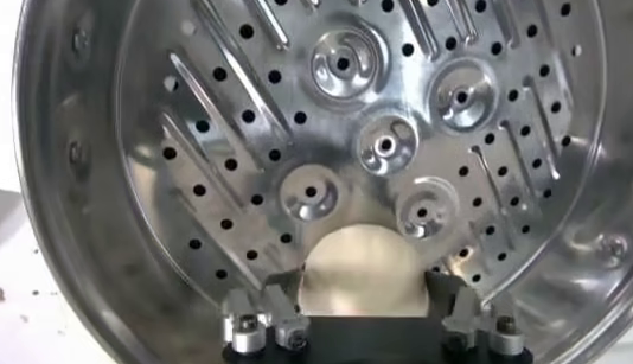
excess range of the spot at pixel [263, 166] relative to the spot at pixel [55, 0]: 96 millimetres
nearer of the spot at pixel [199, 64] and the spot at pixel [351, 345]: the spot at pixel [351, 345]
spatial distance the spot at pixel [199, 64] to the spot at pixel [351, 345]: 149 millimetres
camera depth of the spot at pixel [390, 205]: 235 millimetres
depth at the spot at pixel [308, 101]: 210 millimetres
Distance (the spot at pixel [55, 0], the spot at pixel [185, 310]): 155 millimetres
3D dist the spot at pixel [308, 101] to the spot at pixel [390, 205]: 80 millimetres
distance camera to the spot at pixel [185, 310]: 216 millimetres
